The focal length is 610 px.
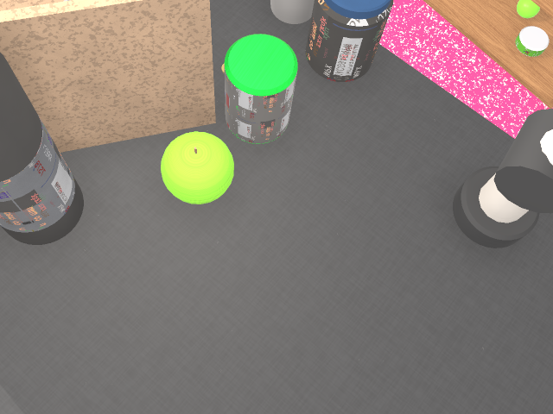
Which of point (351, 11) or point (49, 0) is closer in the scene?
point (351, 11)

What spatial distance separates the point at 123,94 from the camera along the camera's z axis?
1.996ft

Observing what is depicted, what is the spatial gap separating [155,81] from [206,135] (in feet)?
0.245

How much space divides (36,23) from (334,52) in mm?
322

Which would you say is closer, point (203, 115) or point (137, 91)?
point (137, 91)

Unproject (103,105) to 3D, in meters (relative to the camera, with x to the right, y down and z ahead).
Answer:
(-0.175, -0.102, 0.617)

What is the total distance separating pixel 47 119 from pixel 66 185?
77 millimetres

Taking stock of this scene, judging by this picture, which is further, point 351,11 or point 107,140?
point 107,140

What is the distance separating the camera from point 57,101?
59.1 centimetres

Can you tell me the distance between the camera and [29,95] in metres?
0.572

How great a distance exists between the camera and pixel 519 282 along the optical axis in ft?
2.162

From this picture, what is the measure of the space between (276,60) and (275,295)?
240 millimetres

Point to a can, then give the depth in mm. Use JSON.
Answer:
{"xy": [259, 87], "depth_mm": 600}

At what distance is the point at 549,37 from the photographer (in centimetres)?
176.7

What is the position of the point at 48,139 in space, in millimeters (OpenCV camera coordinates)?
(-200, -60, 536)

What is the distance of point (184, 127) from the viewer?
0.697 meters

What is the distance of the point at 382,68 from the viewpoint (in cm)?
75.0

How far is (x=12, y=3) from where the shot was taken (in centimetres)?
74.6
